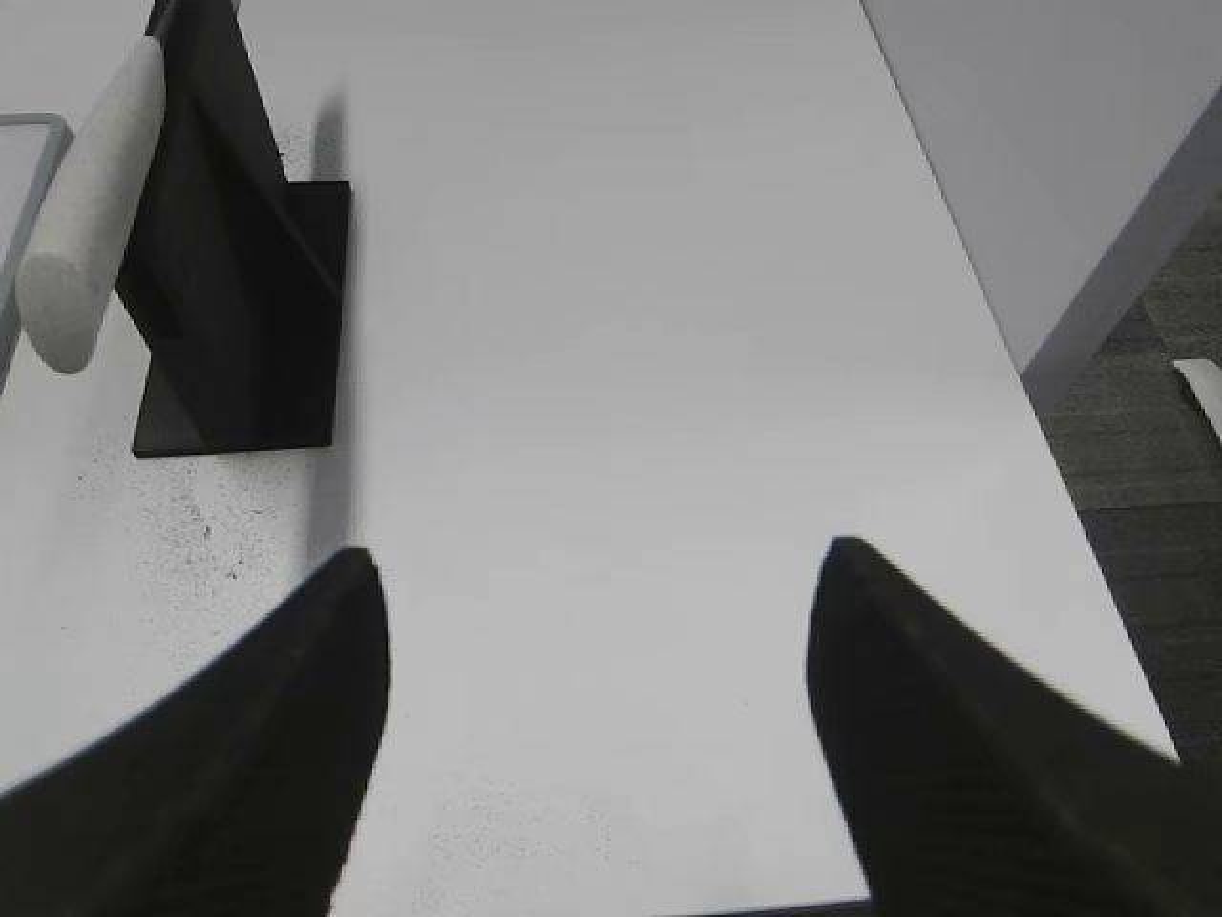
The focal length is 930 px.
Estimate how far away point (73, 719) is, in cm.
32.5
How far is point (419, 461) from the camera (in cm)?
38.7
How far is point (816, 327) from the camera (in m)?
0.43
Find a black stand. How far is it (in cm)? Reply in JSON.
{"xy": [231, 277], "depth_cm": 36.8}
